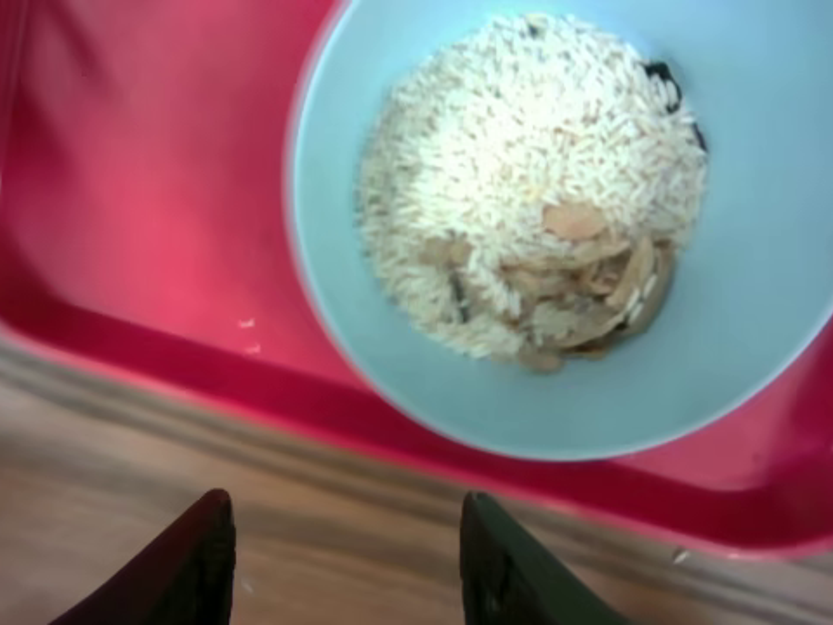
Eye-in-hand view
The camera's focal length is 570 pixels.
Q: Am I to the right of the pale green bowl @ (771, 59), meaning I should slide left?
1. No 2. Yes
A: 1.
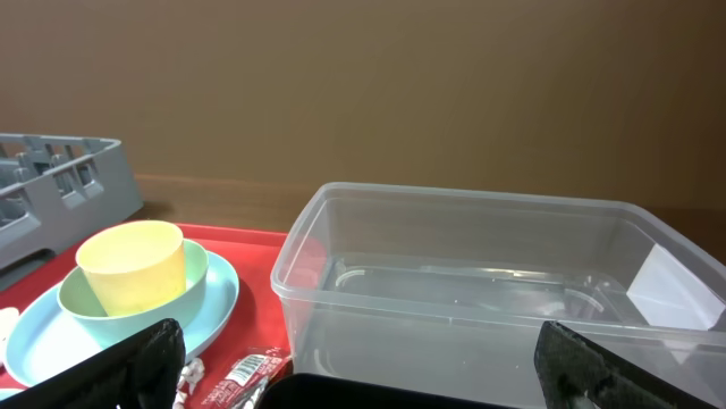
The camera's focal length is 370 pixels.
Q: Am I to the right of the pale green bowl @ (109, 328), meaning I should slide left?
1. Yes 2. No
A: 1.
